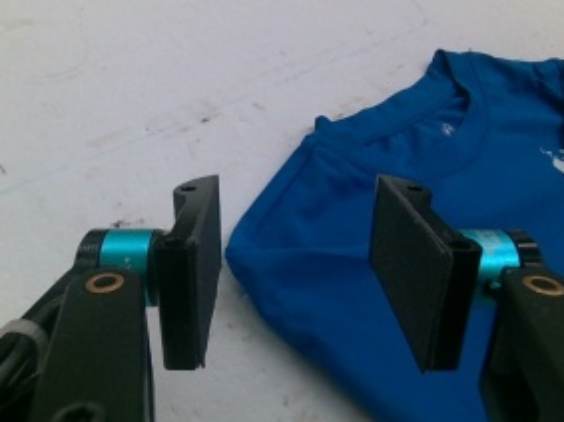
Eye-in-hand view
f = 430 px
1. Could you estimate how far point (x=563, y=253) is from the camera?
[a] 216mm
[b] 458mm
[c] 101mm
a
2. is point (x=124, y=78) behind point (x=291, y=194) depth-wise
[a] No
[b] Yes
b
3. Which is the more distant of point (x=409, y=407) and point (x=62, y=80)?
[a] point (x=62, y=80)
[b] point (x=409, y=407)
a
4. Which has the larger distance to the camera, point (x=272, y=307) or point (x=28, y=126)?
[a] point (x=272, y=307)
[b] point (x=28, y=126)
b
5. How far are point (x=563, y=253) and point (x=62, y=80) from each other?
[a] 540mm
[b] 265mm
b
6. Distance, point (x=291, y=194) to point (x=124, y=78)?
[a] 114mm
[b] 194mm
a
